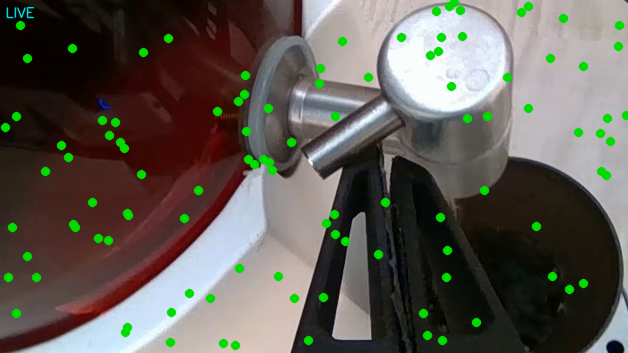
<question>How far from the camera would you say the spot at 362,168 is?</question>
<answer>Relative to the camera, the spot at 362,168 sits at a depth of 11.7 cm.</answer>
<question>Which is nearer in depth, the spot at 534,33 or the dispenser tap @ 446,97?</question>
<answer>Of the spot at 534,33 and the dispenser tap @ 446,97, the shallower in depth is the dispenser tap @ 446,97.</answer>
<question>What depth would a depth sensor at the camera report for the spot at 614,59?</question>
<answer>The distance from the camera to the spot at 614,59 comes out to 37.8 cm.</answer>
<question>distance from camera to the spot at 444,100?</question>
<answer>Measured from the camera, the spot at 444,100 is 9.9 cm away.</answer>
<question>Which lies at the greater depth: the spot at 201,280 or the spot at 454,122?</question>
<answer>Of the spot at 201,280 and the spot at 454,122, the more distant from the viewpoint is the spot at 201,280.</answer>
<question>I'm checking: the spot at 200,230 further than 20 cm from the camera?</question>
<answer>no</answer>
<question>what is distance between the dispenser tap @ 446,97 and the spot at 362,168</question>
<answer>A string stretched from the dispenser tap @ 446,97 to the spot at 362,168 would measure 2.5 cm.</answer>
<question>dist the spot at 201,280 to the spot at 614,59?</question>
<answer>The Euclidean distance from the spot at 201,280 to the spot at 614,59 measures 35.0 cm.</answer>
